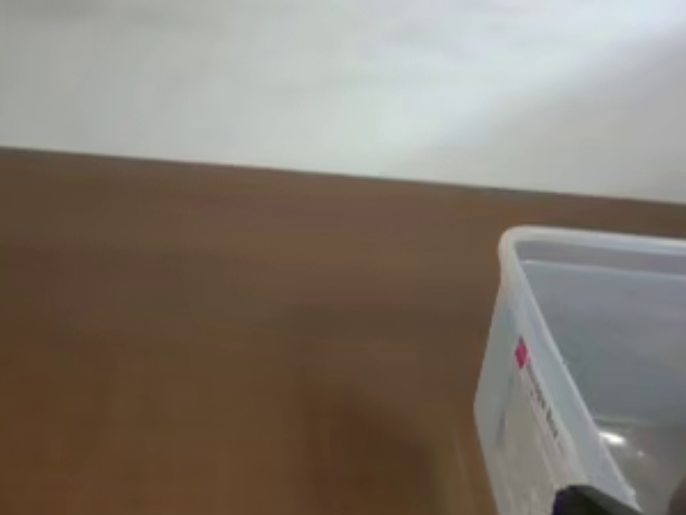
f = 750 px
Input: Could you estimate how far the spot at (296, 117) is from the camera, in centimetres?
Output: 61 centimetres
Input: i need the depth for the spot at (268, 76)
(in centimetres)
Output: 59 centimetres
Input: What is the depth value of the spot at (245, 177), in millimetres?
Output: 607 millimetres
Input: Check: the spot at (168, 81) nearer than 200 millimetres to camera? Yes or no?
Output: no
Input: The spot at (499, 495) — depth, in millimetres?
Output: 340 millimetres
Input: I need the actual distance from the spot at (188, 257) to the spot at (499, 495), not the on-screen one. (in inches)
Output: 10 inches
